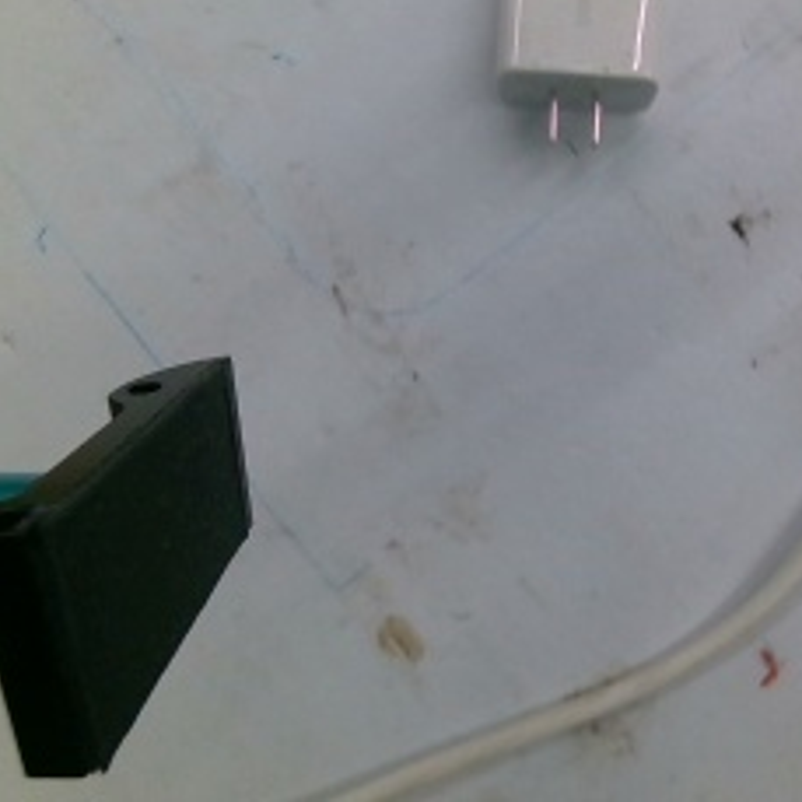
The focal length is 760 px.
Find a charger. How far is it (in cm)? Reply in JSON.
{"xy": [576, 57], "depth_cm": 21.5}
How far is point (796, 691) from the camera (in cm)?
23.2
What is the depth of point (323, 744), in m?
0.229
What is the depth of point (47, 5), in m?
0.239
